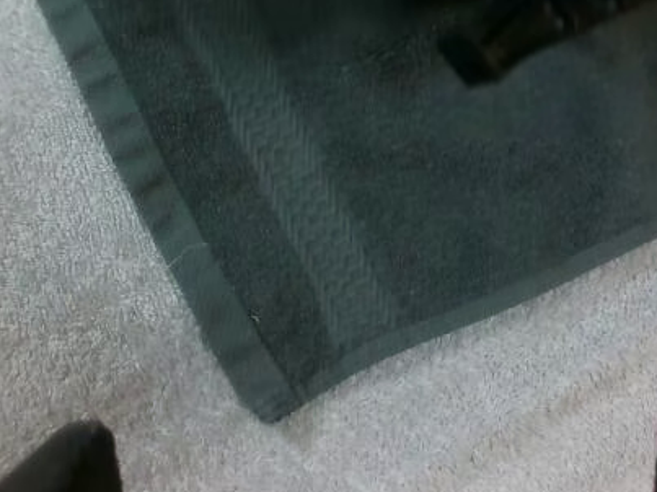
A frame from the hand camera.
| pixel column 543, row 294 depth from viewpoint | 39.3 cm |
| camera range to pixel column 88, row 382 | 37.6 cm |
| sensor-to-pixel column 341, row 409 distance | 38.4 cm |
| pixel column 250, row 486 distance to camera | 37.7 cm |
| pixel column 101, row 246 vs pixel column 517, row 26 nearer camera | pixel column 517, row 26 |
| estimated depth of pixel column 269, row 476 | 37.8 cm |
